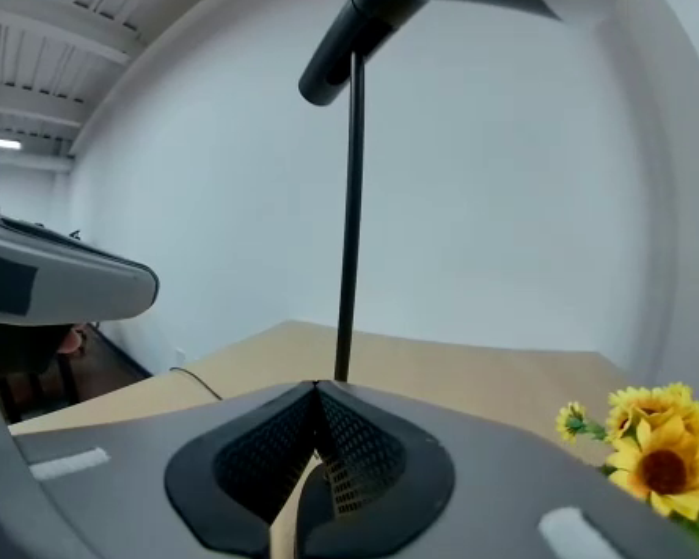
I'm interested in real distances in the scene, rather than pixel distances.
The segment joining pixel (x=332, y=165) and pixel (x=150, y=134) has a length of 1.36 m.
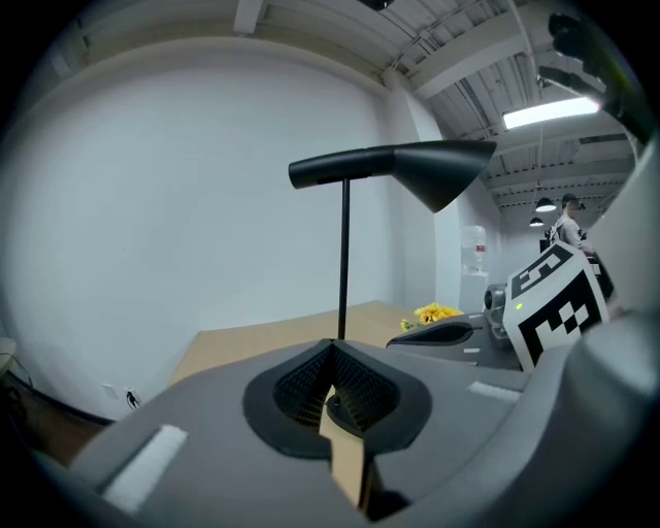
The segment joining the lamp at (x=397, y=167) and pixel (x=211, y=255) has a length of 0.68 m.
